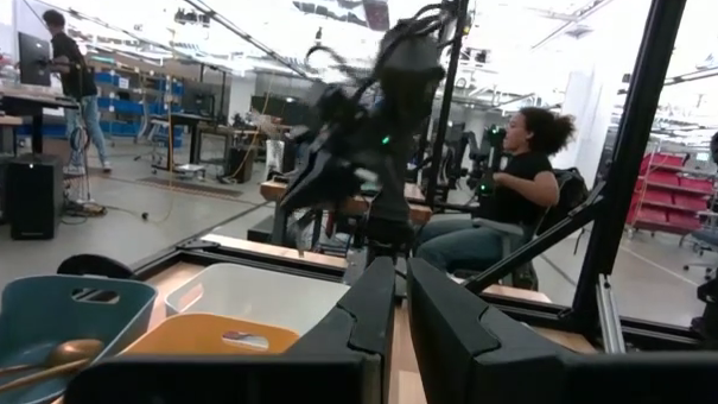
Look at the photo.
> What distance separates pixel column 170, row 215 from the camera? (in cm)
The camera is 378 cm from pixel column 170, row 215.
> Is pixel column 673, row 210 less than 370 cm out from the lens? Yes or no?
No
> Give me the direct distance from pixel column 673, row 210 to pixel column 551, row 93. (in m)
It comes to 2.50 m.
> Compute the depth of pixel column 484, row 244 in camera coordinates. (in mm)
Roughly 1660 mm from the viewpoint.
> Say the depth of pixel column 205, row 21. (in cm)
Around 500 cm.
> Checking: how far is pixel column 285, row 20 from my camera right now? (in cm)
Somewhere near 497 cm.
